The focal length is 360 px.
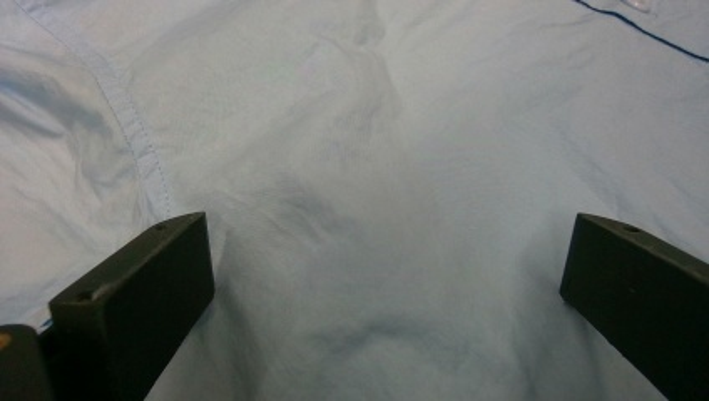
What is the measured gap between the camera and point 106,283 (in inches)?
2.24

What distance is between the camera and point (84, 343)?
5.3 centimetres

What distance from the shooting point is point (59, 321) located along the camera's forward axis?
5.2 cm

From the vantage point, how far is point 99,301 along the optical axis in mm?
53

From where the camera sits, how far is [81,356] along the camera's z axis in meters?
0.054

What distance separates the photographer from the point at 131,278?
60mm

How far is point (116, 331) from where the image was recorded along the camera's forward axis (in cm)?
5.6
